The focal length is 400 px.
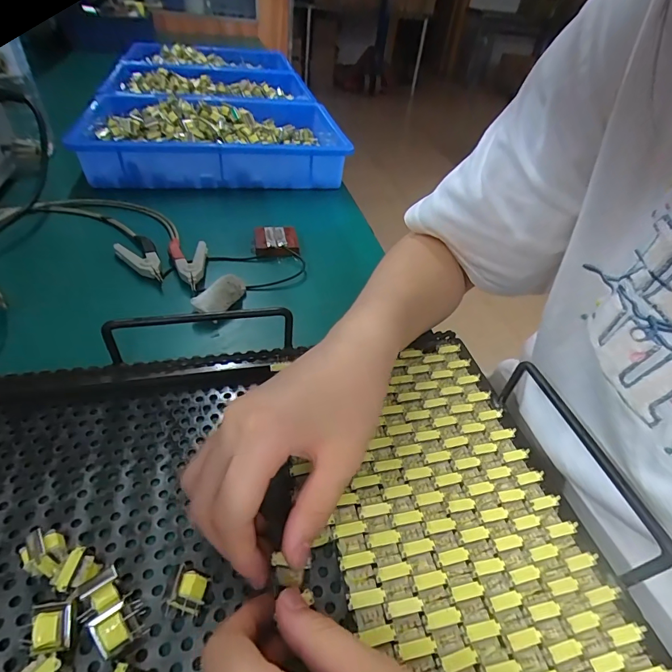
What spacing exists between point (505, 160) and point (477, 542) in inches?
9.57

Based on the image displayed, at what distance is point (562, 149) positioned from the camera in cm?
24.1

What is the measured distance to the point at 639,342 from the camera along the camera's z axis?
22.8 centimetres

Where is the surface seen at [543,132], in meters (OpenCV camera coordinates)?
(0.126, -0.124, 0.247)

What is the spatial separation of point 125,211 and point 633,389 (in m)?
0.549

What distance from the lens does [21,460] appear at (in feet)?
0.814

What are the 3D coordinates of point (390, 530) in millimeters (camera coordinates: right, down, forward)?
(30, 109, 224)

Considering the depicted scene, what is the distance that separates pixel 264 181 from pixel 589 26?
1.430ft

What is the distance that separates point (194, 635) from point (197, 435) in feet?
0.379

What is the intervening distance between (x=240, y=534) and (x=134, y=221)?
1.429 ft

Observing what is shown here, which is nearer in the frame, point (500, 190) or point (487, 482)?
point (487, 482)

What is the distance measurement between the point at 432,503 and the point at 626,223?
7.85 inches

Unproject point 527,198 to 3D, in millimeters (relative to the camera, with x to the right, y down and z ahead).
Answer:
(128, -92, 270)

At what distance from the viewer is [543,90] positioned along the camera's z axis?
0.247m

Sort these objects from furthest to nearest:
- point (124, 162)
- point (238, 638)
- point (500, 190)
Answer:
point (124, 162) > point (500, 190) > point (238, 638)

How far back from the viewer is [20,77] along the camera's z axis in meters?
0.559

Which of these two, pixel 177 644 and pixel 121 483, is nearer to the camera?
pixel 177 644

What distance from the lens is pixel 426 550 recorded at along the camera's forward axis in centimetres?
21.9

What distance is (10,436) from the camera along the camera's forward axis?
0.845 ft

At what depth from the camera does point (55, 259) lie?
0.417m

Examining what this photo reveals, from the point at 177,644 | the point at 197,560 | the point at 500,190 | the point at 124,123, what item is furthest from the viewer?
the point at 124,123

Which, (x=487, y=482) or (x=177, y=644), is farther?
(x=487, y=482)

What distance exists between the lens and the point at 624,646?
0.194 metres
